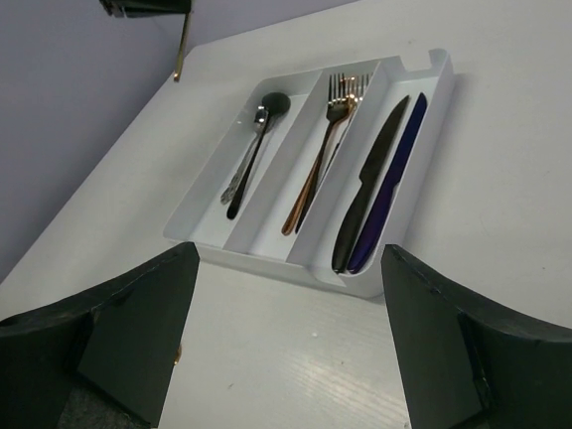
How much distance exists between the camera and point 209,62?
793 millimetres

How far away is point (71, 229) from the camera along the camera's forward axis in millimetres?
658

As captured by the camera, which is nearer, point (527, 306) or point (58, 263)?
point (527, 306)

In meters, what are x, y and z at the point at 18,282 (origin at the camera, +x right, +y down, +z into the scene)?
(-0.431, 0.109, 0.643)

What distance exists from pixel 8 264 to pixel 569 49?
87.9 centimetres

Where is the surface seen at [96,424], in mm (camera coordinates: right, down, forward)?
(-40, 44, 84)

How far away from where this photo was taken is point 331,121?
0.45m

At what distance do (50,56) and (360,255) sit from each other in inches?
28.74

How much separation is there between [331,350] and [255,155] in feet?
0.88

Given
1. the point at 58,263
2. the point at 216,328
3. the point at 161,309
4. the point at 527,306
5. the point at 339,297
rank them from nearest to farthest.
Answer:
the point at 161,309 → the point at 527,306 → the point at 339,297 → the point at 216,328 → the point at 58,263

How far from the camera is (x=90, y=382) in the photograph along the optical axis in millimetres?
80

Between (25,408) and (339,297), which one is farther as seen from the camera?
(339,297)

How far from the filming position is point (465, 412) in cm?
7.4

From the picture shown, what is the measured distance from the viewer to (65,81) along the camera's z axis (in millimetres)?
757

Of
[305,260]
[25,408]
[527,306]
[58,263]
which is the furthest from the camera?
[58,263]

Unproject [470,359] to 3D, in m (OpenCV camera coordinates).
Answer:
(0.034, 0.027, 0.071)

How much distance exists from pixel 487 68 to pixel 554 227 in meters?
0.20

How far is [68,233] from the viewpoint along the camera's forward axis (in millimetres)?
654

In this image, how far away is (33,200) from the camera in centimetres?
73.4

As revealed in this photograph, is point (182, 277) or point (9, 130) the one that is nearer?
point (182, 277)

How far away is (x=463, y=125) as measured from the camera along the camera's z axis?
35.6cm

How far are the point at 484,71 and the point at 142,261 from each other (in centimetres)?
44.7

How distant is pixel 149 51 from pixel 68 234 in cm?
46.5
